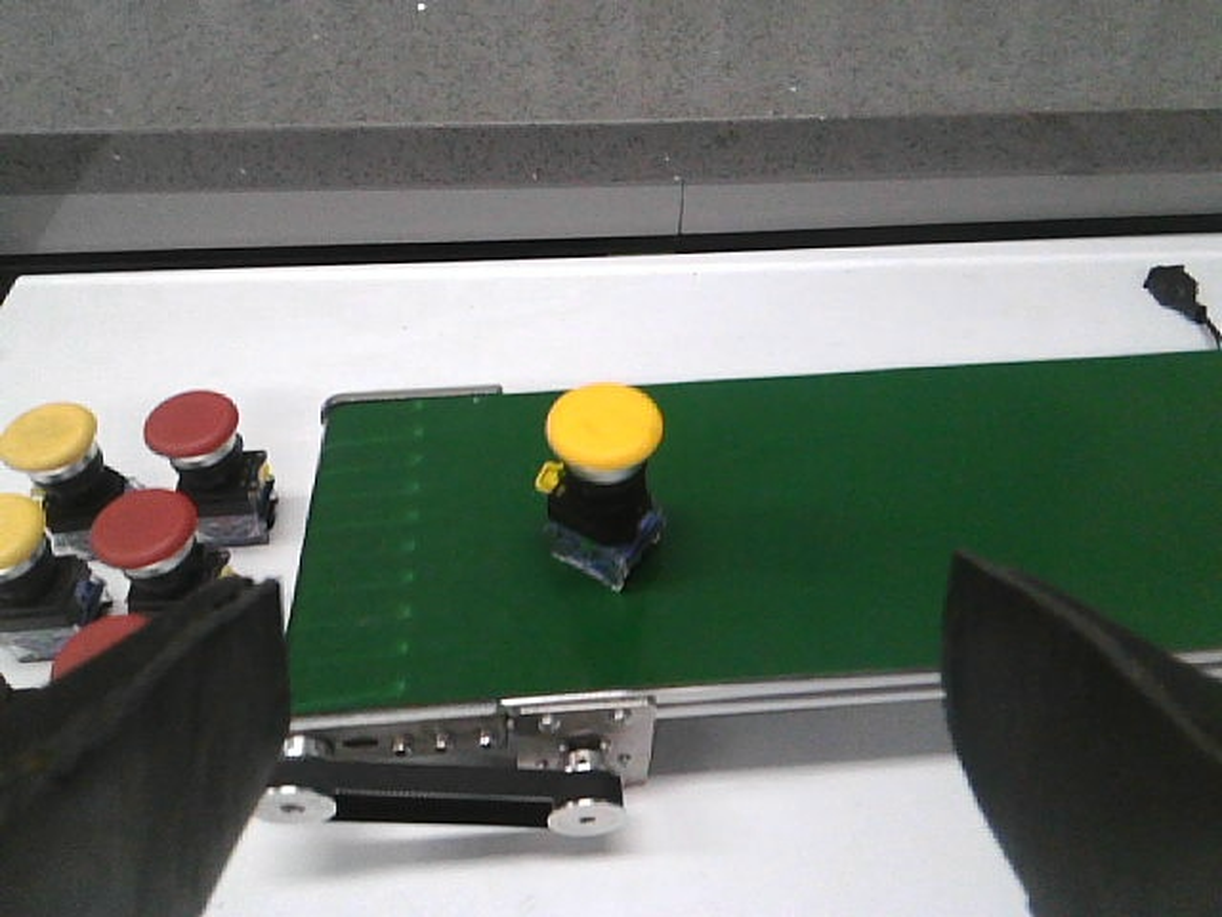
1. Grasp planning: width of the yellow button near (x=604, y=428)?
I'd put it at 38mm.
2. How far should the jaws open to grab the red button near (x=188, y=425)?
That'd be about 36mm.
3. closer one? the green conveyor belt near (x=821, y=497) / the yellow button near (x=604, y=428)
The yellow button, it seems.
